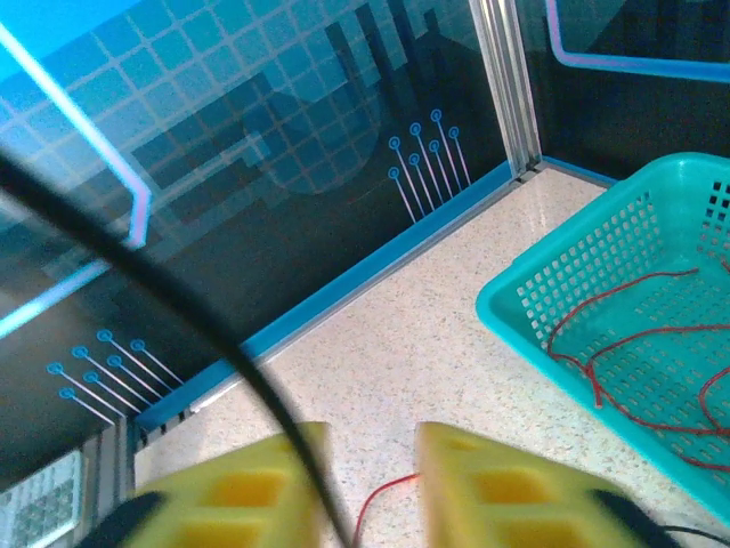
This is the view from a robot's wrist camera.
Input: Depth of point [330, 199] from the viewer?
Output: Approx. 622 mm.
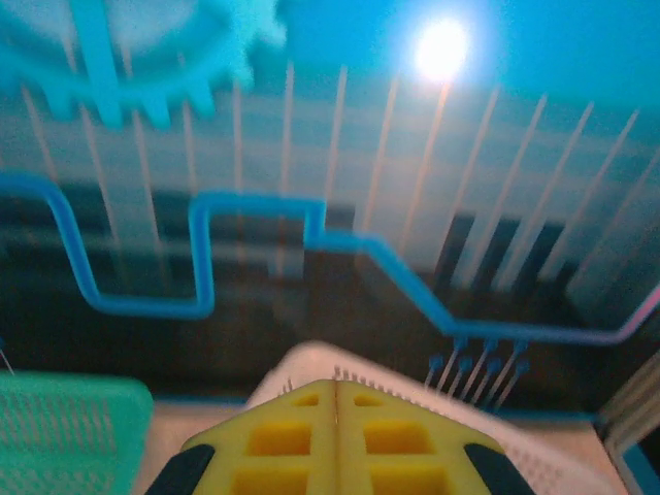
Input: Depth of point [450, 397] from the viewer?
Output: Approx. 533 mm.
